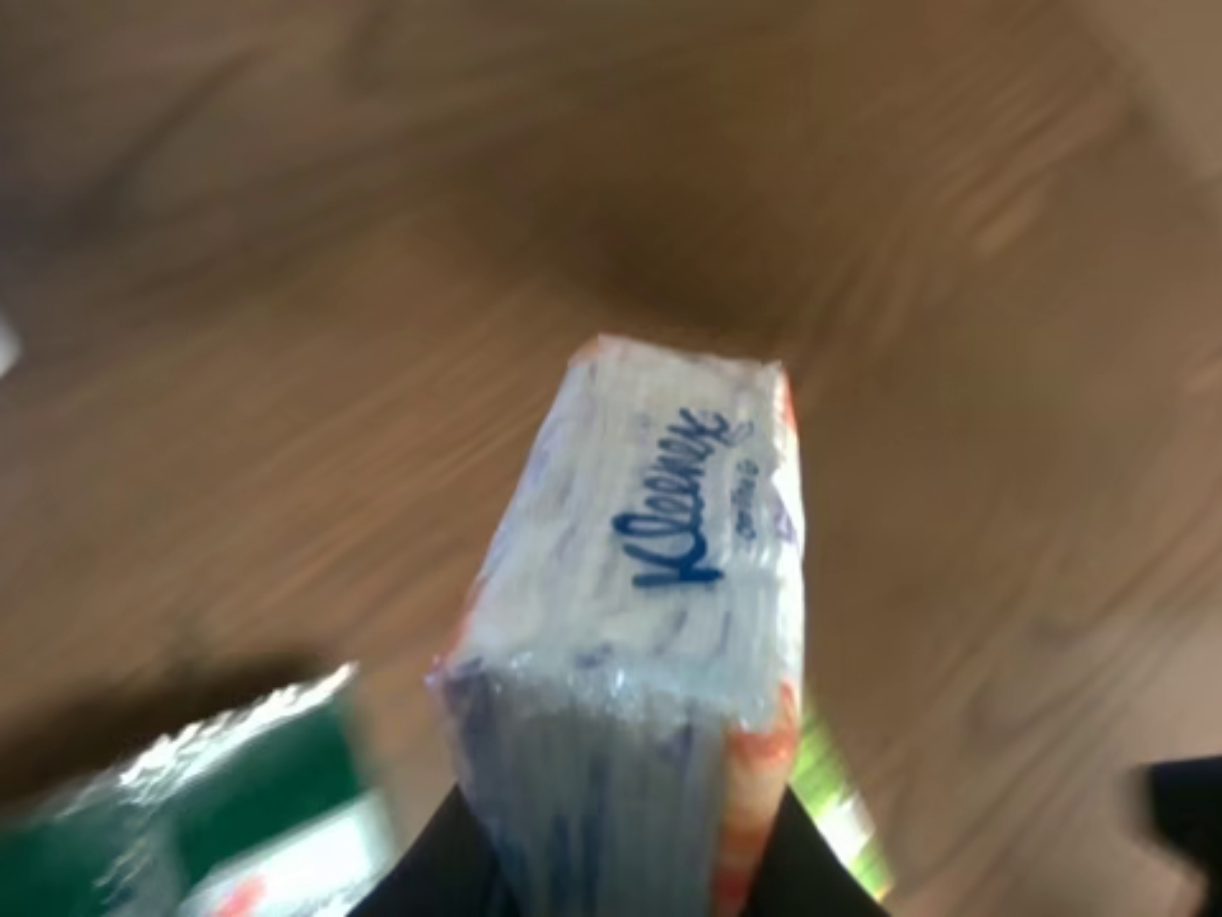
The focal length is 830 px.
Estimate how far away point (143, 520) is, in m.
0.31
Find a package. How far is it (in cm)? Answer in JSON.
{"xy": [617, 676], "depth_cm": 5.9}
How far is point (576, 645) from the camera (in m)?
0.06
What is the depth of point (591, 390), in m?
0.08
